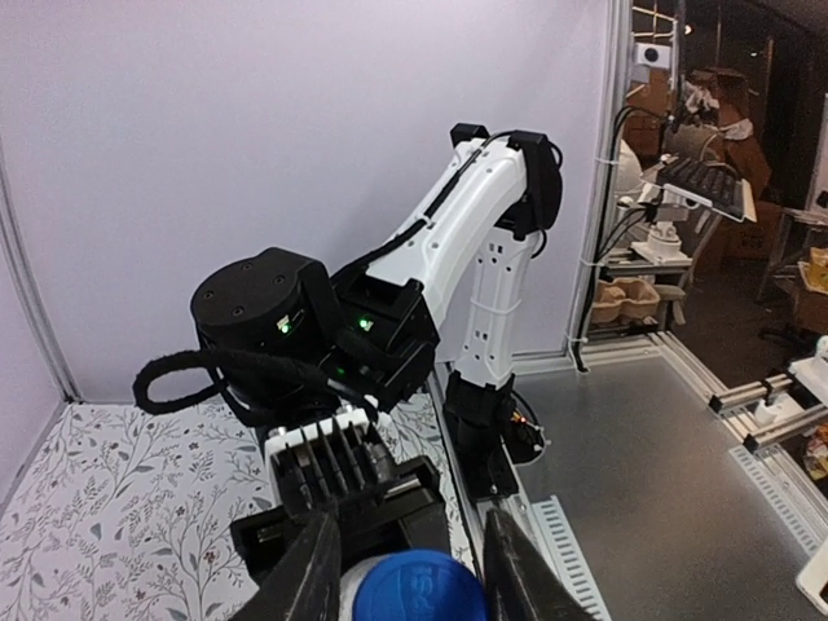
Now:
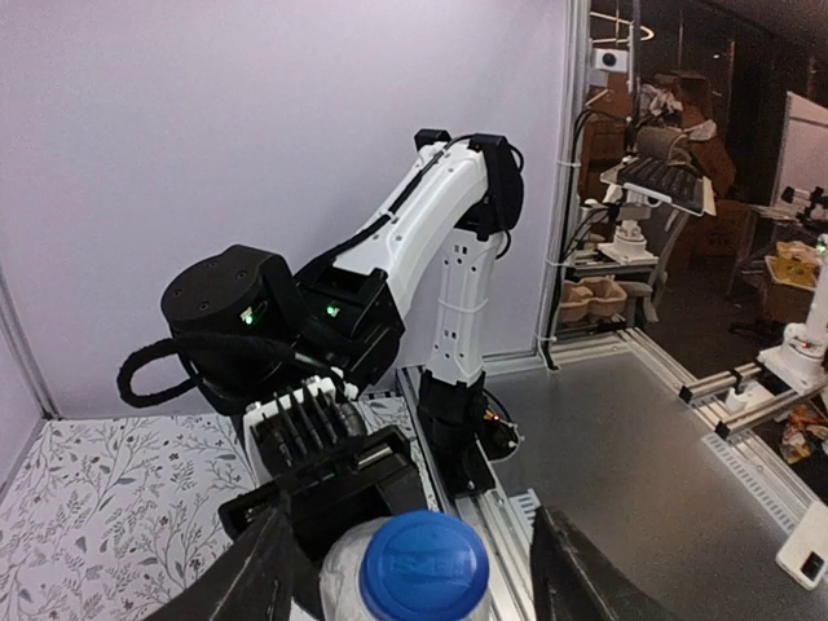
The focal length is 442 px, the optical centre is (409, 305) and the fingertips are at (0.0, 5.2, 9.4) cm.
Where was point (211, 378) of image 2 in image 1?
[236, 384]
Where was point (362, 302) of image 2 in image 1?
[397, 316]
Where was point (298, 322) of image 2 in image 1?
[333, 333]
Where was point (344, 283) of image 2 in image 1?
[378, 294]
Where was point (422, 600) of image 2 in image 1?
out of view
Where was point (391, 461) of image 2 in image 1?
[418, 496]
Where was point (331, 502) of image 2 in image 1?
[353, 532]
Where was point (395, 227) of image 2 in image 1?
[431, 232]
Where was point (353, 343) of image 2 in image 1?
[389, 357]
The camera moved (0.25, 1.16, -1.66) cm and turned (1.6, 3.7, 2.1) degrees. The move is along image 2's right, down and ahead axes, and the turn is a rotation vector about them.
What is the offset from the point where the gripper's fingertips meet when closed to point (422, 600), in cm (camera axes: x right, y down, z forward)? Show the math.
Match in image 1: out of view, so can't triangulate
Depth ≈ 8.0 cm
Right of the camera ≈ 0.3 cm
Down from the camera ≈ 6.3 cm
Offset = (right, down, depth) − fingertips = (0.3, 6.3, 8.0) − (0.0, 5.2, 9.4) = (0.3, 1.1, -1.4) cm
Between the fingers? yes
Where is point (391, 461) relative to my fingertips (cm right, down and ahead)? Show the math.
Match in image 1: (418, 496)
Lens distortion: too large to triangulate
Depth ≈ 19.3 cm
Right of the camera ≈ -0.8 cm
Down from the camera ≈ 7.1 cm
Offset = (right, down, depth) − fingertips = (-0.8, 7.1, 19.3) − (0.0, 5.2, 9.4) = (-0.8, 1.9, 9.9) cm
Between the fingers? no
